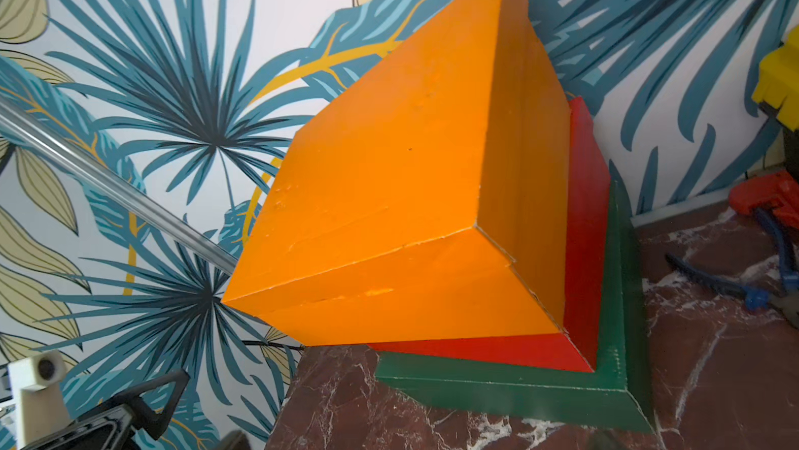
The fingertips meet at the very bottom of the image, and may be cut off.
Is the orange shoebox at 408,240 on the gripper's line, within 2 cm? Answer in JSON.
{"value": true}
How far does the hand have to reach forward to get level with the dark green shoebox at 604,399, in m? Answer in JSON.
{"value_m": 0.173}
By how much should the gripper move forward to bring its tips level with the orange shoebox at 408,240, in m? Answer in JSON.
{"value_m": 0.120}
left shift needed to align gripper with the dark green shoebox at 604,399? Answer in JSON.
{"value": false}
